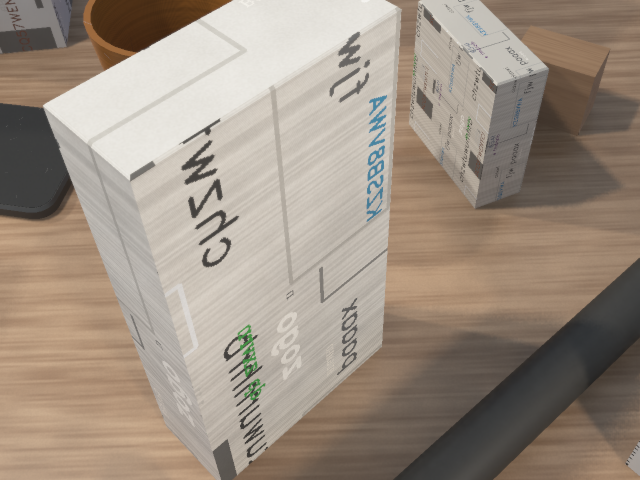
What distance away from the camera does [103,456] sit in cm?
32.5

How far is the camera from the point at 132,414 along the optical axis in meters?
0.336

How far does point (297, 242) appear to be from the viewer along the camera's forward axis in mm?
250

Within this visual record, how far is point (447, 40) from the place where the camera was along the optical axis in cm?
37.1

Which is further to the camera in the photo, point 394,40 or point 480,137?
point 480,137

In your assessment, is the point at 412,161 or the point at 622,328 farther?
the point at 412,161

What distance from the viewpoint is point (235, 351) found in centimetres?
26.0

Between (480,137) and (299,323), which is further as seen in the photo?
(480,137)

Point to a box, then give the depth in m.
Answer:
[244,209], 0.219 m

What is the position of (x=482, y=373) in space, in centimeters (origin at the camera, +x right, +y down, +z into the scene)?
(7.0, 5.8, 34.4)

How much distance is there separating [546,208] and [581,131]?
6.4 cm

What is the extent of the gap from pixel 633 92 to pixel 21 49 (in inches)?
14.64

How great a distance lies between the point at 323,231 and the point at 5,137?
25.6 centimetres

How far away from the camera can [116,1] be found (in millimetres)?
365

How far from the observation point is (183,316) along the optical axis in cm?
22.7

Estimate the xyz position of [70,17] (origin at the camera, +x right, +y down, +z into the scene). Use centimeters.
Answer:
(-16.4, -14.6, 52.3)

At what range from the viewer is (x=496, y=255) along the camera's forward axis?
0.385 meters

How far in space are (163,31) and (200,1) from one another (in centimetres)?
2.5
